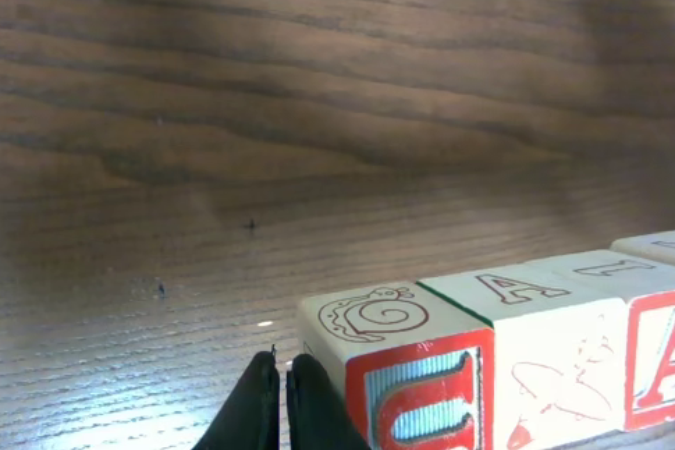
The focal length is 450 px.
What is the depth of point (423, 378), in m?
0.078
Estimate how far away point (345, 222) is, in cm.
17.5
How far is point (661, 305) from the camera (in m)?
0.089
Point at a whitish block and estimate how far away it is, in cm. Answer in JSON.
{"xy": [674, 297], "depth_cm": 9.0}
